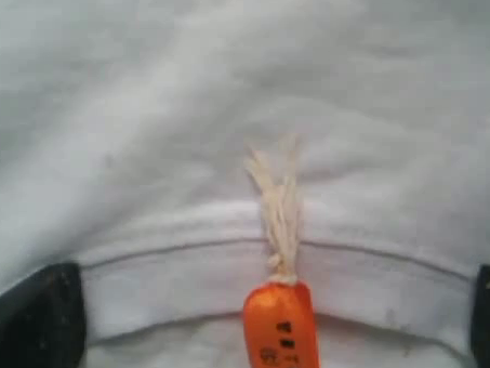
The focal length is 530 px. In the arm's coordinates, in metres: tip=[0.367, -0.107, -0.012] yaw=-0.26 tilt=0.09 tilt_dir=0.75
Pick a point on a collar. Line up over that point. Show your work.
Collar: at (386, 283)
Where the gripper would land: (283, 303)
Error right in the image ≈ 0.024 m
Error up in the image ≈ 0.003 m
Image right, in the arm's axes = (cos(yaw), sin(yaw)) = (cos(-0.26), sin(-0.26)) = (0.966, -0.257)
Image up, in the arm's axes = (-sin(yaw), cos(yaw)) = (0.257, 0.966)
Move = error right × image right + error up × image up = 0.024 × (0.966, -0.257) + 0.003 × (0.257, 0.966) = (0.024, -0.003) m
New position = tip + move = (0.367, -0.107) + (0.024, -0.003) = (0.391, -0.110) m
Distance to move = √(0.024² + (-0.003)²) = 0.024 m
Lined up to begin with (within 0.02 m)? 0.024 ≥ 0.02, so no
